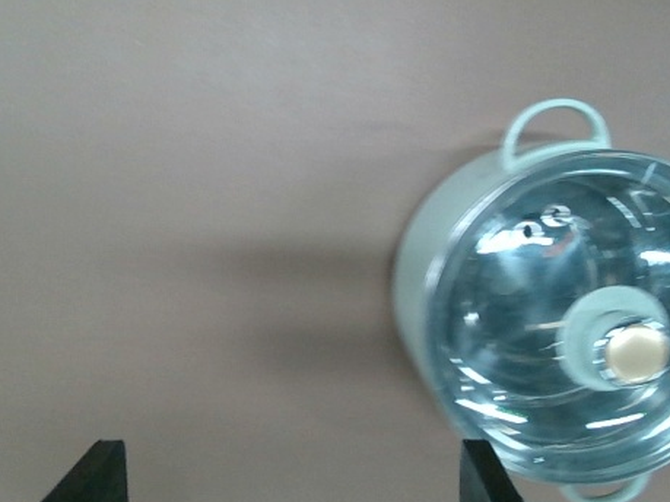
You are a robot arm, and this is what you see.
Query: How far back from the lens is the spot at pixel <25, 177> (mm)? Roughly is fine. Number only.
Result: 484
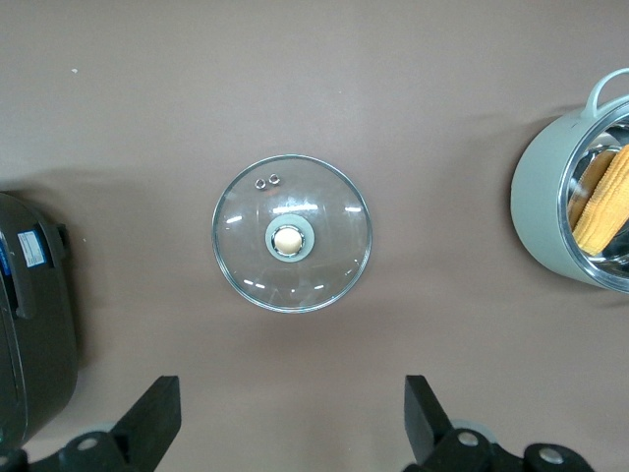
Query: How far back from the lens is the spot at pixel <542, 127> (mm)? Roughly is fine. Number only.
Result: 552
